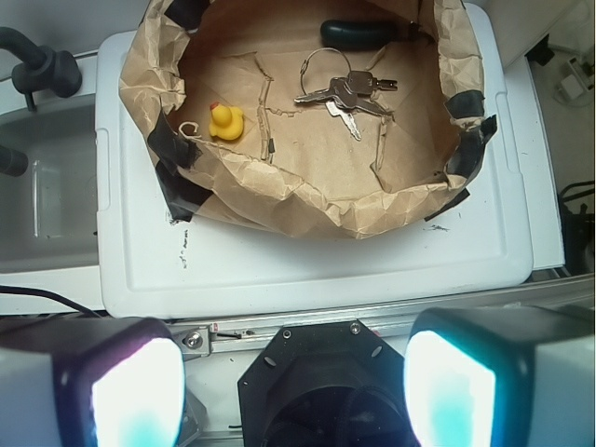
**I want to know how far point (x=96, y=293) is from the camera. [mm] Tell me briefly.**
It's 331mm away.

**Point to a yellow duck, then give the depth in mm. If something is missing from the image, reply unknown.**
(x=226, y=121), 286mm

